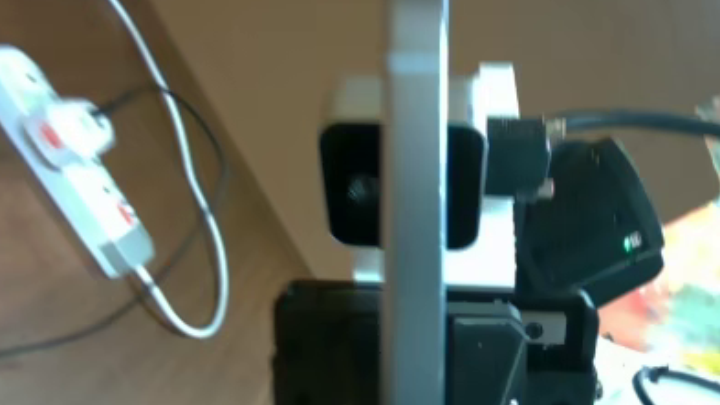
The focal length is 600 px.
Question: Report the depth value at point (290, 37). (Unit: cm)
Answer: roughly 88.8 cm

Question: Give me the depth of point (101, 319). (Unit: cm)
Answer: roughly 51.1 cm

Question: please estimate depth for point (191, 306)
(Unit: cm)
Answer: roughly 63.3 cm

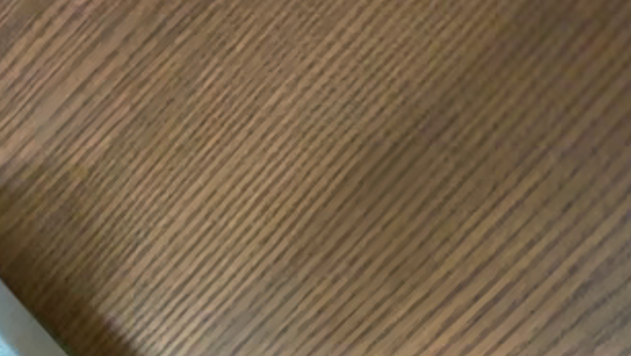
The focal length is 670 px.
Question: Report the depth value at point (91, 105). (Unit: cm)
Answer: roughly 16.3 cm

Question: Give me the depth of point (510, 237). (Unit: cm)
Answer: roughly 14.6 cm

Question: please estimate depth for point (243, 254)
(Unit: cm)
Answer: roughly 15.4 cm

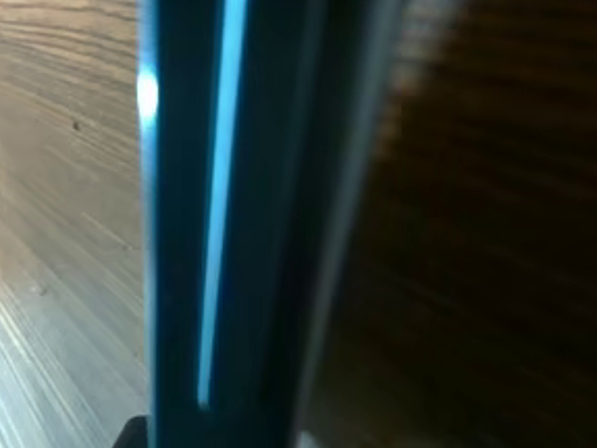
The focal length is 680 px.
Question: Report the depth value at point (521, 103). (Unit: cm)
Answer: roughly 8.4 cm

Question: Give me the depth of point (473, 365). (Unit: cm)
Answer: roughly 9.7 cm

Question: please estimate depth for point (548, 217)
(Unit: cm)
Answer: roughly 8.4 cm

